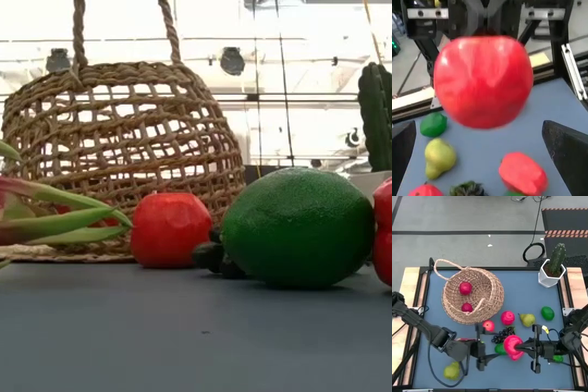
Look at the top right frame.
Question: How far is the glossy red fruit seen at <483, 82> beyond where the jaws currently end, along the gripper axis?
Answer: That'd be 1.7 cm.

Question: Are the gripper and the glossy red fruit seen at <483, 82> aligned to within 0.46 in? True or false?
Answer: False

